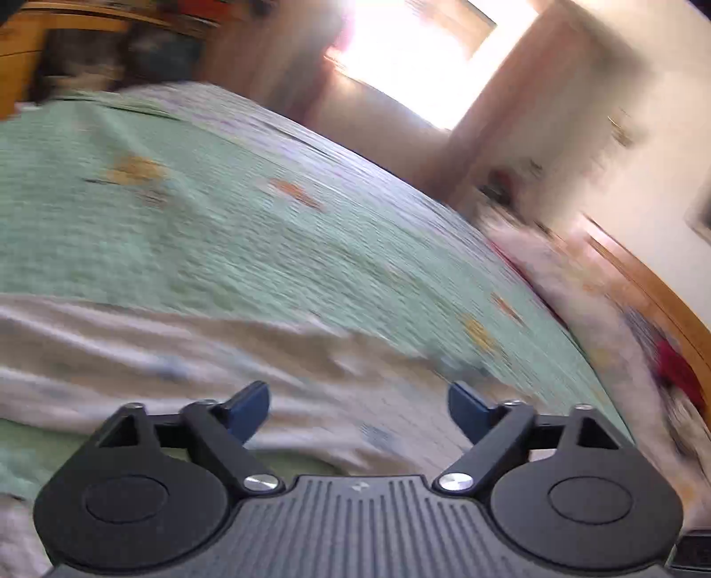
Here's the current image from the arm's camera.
Along the camera's viewing axis, the spot at pixel x=590, y=319 is 3.3 feet out.
From the viewpoint of this photo, the spot at pixel x=481, y=138 is 6.8 feet away.
The estimated distance from the spot at pixel x=492, y=123 to the spot at pixel x=616, y=216 is 3.6 feet.
